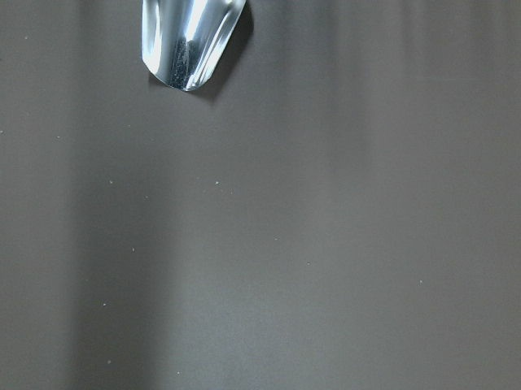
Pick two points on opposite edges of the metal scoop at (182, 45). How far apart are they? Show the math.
Real span: about 8.0 cm
Edge pixels: (142, 45), (225, 45)
Span in the image = 225 - 142 = 83 px
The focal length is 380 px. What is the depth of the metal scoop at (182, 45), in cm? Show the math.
Depth = focal length * real span / span in the image = 380 * 8.0 / 83 = 36.6 cm
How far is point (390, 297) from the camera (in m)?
0.374
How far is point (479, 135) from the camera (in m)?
0.381
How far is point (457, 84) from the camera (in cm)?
38.1
